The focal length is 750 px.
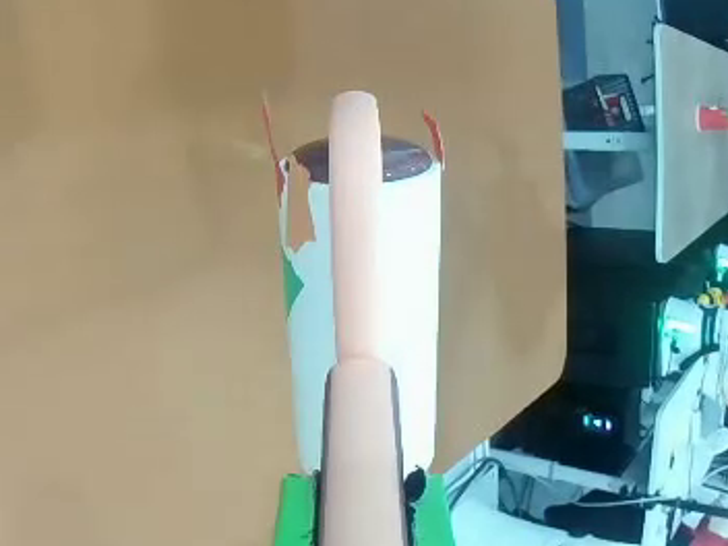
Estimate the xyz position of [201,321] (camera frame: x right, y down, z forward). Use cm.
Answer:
(-11.3, 3.3, 51.0)

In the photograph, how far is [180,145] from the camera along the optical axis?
1.591 ft

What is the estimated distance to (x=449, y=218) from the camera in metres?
0.771

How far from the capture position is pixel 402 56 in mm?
683

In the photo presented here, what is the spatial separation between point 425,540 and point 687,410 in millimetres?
2249

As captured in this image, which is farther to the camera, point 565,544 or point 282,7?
point 565,544

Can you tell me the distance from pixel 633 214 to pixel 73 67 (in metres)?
2.556

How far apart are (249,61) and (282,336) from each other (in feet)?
0.692

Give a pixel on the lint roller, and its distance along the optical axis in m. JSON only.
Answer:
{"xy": [358, 255], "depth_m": 0.155}

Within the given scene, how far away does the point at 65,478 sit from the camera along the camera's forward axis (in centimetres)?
42.4

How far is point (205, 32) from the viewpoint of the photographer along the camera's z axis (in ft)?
1.622

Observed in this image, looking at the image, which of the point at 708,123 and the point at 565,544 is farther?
the point at 708,123

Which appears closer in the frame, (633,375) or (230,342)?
(230,342)

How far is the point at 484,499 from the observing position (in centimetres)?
105.7

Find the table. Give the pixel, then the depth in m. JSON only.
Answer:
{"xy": [9, 226], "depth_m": 0.389}

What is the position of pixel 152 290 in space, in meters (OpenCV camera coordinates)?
(-0.138, 0.011, 0.475)

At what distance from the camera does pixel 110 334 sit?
0.449m

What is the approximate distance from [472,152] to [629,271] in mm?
1294

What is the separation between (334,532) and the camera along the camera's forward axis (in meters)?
0.121
